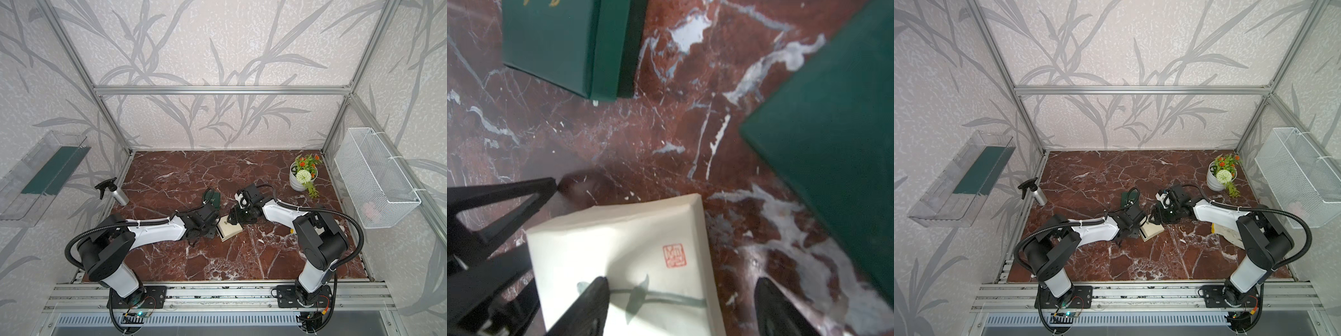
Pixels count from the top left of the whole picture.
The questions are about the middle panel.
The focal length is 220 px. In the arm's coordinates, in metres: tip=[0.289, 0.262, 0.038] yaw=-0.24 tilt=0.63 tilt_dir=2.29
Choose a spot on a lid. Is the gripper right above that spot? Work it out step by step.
Lid: pixel (633, 246)
Going straight down, the gripper lands at: (681, 286)
Offset right in the picture ≈ -0.017 m
Offset up in the picture ≈ 0.018 m
Picture right, in the arm's axes = (cos(yaw), sin(yaw)) = (cos(-0.24), sin(-0.24)) = (0.971, -0.238)
Picture up, in the arm's axes = (-sin(yaw), cos(yaw)) = (0.238, 0.971)
Move = offset right × picture right + offset up × picture up = -0.017 × (0.971, -0.238) + 0.018 × (0.238, 0.971) = (-0.012, 0.022) m
New position = tip + move = (0.289, 0.262) + (-0.012, 0.022) = (0.277, 0.284) m
Length of the move = √((-0.012)² + 0.022²) = 0.025 m
Lined up (within 0.02 m)? 0.025 ≥ 0.02, so no
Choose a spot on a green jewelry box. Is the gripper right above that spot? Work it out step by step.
Green jewelry box: pixel (552, 32)
Going straight down, the gripper lands at: (681, 286)
Offset right in the picture ≈ -0.070 m
Offset up in the picture ≈ 0.109 m
Picture right, in the arm's axes = (cos(yaw), sin(yaw)) = (cos(-0.24), sin(-0.24)) = (0.971, -0.238)
Picture up, in the arm's axes = (-sin(yaw), cos(yaw)) = (0.238, 0.971)
Move = offset right × picture right + offset up × picture up = -0.070 × (0.971, -0.238) + 0.109 × (0.238, 0.971) = (-0.042, 0.122) m
New position = tip + move = (0.289, 0.262) + (-0.042, 0.122) = (0.247, 0.384) m
Length of the move = √((-0.042)² + 0.122²) = 0.129 m
Lined up (within 0.02 m)? 0.129 ≥ 0.02, so no
